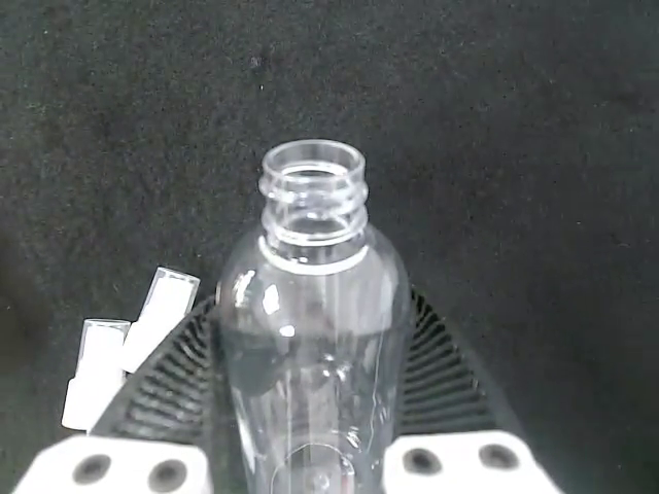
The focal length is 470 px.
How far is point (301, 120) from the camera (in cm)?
19.9
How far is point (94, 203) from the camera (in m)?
0.209
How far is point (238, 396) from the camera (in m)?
0.112
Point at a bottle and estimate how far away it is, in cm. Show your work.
Position in the image: (314, 287)
Endpoints: (220, 324), (410, 311)
Size in the image = sqrt((410 - 220)^2 + (324 - 311)^2) = 190 px
Actual size: about 4.7 cm
Distance = focal length * actual size / size in the image = 470 * 4.7 / 190 = 11.6 cm
